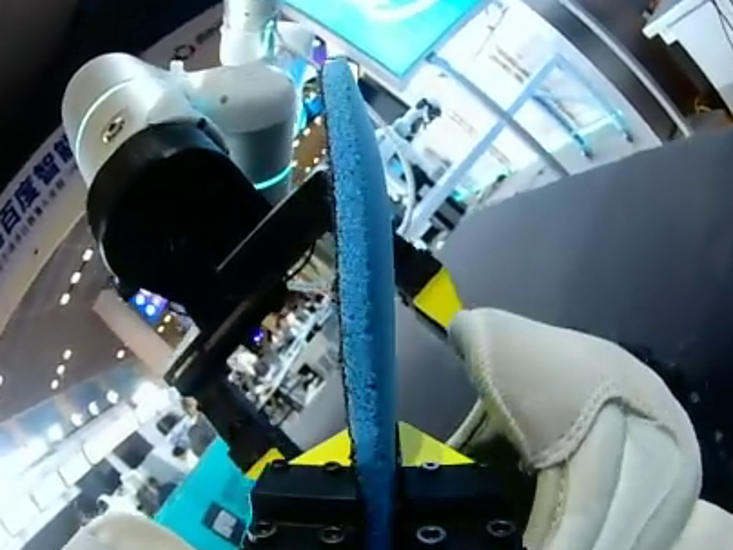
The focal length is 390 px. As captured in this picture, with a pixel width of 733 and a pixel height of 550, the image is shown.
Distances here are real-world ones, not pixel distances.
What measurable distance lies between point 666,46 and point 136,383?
7.79 metres

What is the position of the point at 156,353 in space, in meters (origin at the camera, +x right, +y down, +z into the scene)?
(-3.752, 1.377, 6.032)

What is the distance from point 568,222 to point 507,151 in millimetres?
4107

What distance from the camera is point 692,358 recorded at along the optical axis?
13.5 cm

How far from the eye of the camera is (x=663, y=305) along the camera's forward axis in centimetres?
17.7

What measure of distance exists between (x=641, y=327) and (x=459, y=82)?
1405 millimetres

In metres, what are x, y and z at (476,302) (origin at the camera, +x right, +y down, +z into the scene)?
(0.139, 0.035, 0.472)

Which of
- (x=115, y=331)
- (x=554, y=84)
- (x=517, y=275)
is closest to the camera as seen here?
(x=517, y=275)

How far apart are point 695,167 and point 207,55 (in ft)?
23.50

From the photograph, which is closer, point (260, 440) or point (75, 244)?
point (260, 440)

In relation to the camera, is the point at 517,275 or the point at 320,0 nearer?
the point at 517,275

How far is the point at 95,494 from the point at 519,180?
24.091 ft

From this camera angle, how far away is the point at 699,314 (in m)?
0.14

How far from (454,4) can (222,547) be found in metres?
1.71

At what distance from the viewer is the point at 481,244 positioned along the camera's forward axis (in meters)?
0.63

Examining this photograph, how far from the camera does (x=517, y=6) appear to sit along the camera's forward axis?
143.8 centimetres

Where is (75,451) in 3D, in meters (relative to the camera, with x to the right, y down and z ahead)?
(-5.097, 3.014, 4.697)

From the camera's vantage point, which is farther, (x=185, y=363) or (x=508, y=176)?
(x=508, y=176)

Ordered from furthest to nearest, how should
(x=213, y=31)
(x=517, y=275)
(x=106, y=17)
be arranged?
(x=213, y=31)
(x=106, y=17)
(x=517, y=275)

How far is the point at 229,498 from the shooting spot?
44.3 centimetres

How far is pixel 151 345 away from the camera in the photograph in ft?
19.86

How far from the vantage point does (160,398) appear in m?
5.69

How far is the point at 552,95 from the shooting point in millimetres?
2529
